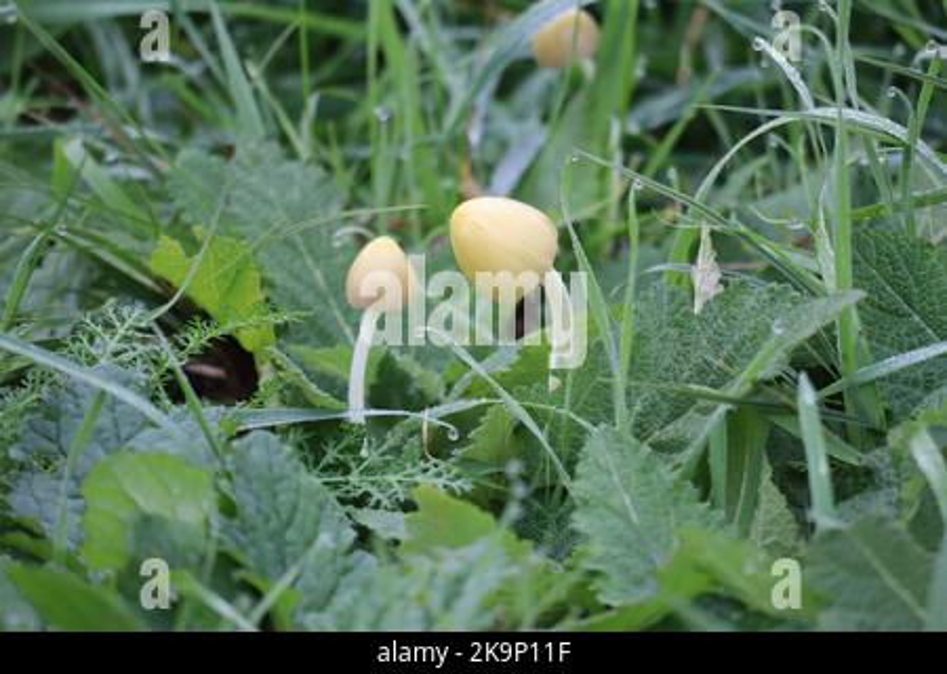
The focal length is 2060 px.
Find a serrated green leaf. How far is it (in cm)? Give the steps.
Location: (276, 230)
Edges: (196, 150), (352, 340)
Span in pixels = sqrt((352 - 196)^2 + (340 - 150)^2) = 246 px
Real span ≈ 6.0 cm
Depth = focal length * real span / span in pixels = 2060 * 6.0 / 246 = 50.2 cm
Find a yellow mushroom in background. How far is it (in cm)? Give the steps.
Location: (514, 258)
Edges: (468, 201), (571, 340)
Span in pixels = sqrt((571 - 468)^2 + (340 - 201)^2) = 173 px
Real span ≈ 3.5 cm
Depth = focal length * real span / span in pixels = 2060 * 3.5 / 173 = 41.7 cm
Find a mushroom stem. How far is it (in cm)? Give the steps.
Location: (360, 363)
Edges: (352, 422), (371, 306)
Span in pixels = sqrt((371 - 352)^2 + (422 - 306)^2) = 118 px
Real span ≈ 2.5 cm
Depth = focal length * real span / span in pixels = 2060 * 2.5 / 118 = 43.6 cm
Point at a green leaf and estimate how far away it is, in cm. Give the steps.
Location: (714, 350)
Edges: (630, 399), (859, 293)
Span in pixels = sqrt((859 - 630)^2 + (399 - 293)^2) = 252 px
Real span ≈ 5.1 cm
Depth = focal length * real span / span in pixels = 2060 * 5.1 / 252 = 41.7 cm
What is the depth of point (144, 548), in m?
0.366
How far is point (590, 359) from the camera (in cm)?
41.8
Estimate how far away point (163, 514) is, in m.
0.372
